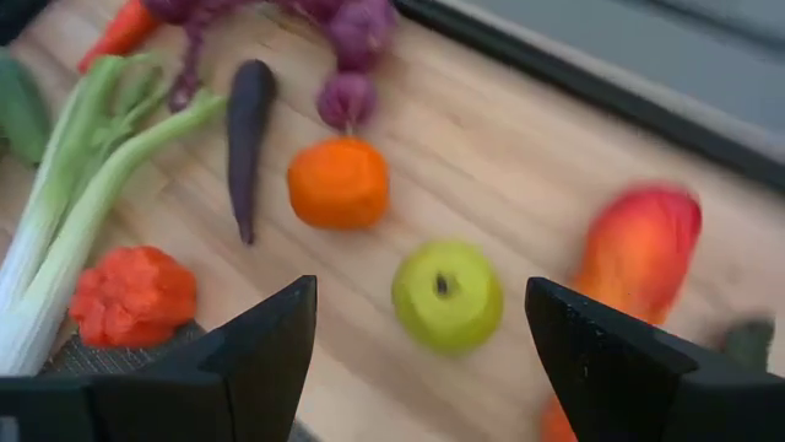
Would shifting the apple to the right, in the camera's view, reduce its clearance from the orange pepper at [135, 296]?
No
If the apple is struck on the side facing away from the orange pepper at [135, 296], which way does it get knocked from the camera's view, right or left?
Left
